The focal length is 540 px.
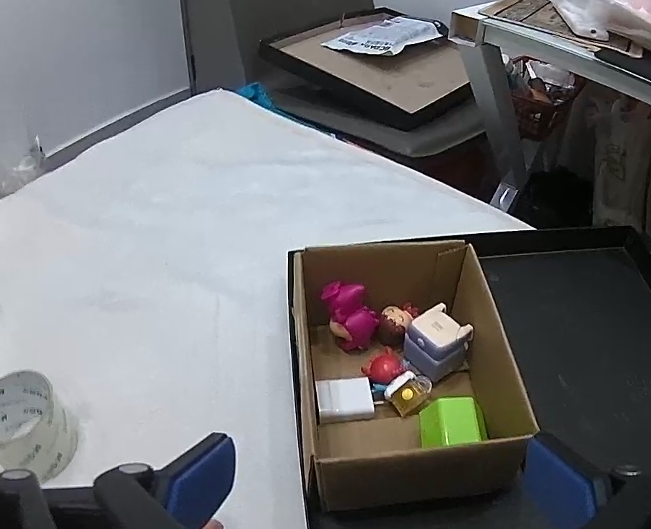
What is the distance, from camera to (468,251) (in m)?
0.447

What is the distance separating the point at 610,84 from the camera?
1.633 feet

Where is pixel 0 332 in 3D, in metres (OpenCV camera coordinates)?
(-0.366, 0.066, 0.519)

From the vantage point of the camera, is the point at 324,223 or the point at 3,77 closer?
the point at 324,223

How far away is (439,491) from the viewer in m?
0.347

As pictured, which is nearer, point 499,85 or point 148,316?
point 148,316

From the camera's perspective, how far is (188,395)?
453 millimetres

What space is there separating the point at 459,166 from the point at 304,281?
1.985ft

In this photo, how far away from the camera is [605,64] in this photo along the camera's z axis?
483 mm

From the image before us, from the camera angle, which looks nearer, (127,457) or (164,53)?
(127,457)

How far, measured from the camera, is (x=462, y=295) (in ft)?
1.532

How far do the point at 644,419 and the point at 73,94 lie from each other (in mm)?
1723

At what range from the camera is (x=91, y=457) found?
40.5 centimetres

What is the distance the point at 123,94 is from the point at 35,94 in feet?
1.065

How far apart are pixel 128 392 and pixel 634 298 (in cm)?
52.6

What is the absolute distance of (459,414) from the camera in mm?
368

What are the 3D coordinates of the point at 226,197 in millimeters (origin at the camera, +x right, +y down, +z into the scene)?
(-126, -86, 676)
